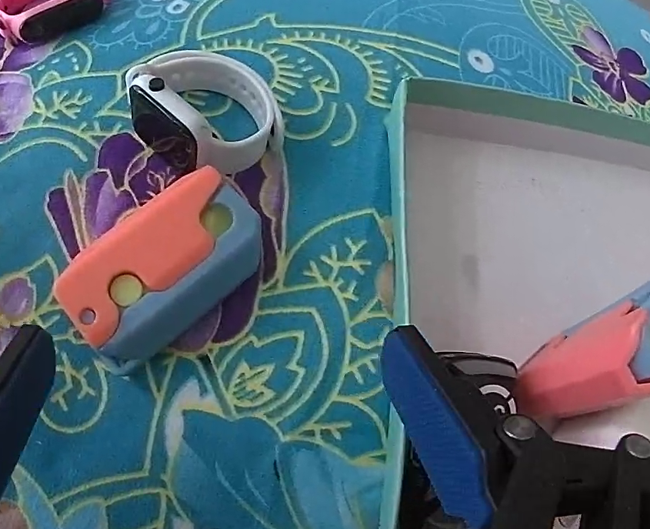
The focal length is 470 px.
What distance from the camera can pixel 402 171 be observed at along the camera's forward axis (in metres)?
0.15

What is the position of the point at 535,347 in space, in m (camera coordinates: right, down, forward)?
(0.080, 0.032, 0.164)

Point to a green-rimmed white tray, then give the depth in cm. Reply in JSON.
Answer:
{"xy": [402, 215], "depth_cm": 14.2}

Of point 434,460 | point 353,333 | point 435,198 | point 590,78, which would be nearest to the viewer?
point 434,460

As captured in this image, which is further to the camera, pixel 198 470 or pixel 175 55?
pixel 175 55

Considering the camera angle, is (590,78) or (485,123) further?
(590,78)

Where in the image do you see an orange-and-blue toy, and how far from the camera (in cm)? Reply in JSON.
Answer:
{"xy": [160, 269], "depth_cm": 13.8}

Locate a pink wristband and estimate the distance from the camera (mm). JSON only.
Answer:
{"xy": [52, 3], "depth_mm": 170}

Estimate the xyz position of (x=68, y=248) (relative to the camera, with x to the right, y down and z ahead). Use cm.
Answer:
(-9.1, -0.4, 15.1)

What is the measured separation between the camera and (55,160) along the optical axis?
16.2 centimetres

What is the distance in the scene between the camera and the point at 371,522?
13.6cm

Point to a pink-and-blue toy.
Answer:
(610, 353)

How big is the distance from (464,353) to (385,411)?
3.1 cm

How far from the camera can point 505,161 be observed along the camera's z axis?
0.19 metres

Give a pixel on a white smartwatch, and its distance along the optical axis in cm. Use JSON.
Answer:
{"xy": [202, 122], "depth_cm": 14.8}

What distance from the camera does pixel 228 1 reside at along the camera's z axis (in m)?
0.20

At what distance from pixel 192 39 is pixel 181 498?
188mm

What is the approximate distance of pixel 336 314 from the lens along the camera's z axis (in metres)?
0.16

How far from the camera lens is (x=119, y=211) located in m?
0.16

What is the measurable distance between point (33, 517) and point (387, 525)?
0.11 m

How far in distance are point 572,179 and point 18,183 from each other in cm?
24.0

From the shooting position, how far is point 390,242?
173 millimetres
